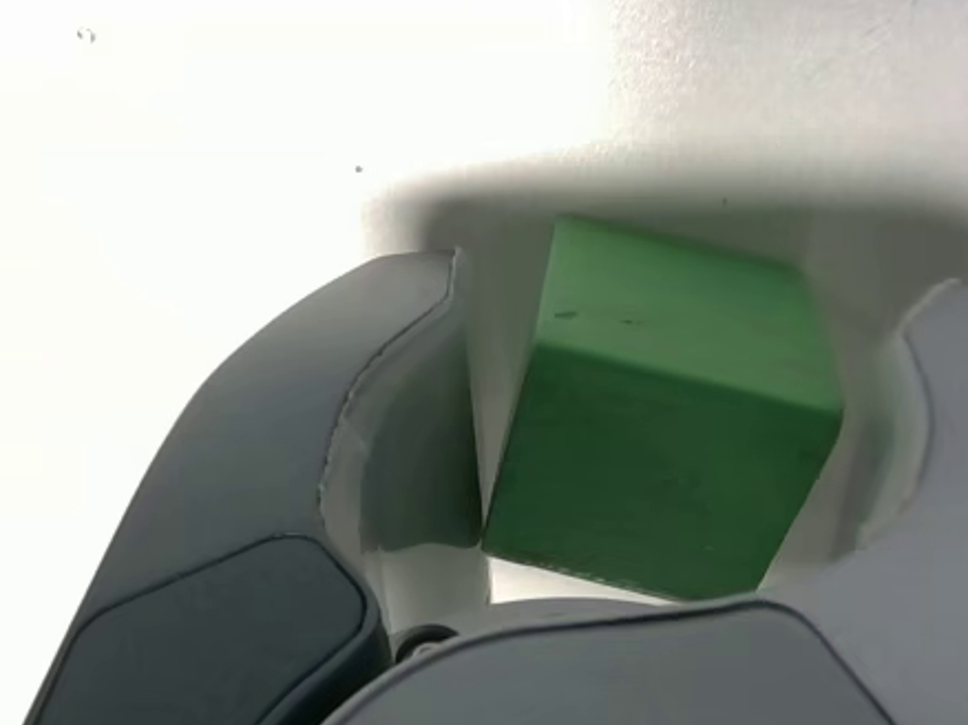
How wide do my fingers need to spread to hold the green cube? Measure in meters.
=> 0.039 metres.
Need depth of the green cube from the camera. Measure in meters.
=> 0.107 metres.
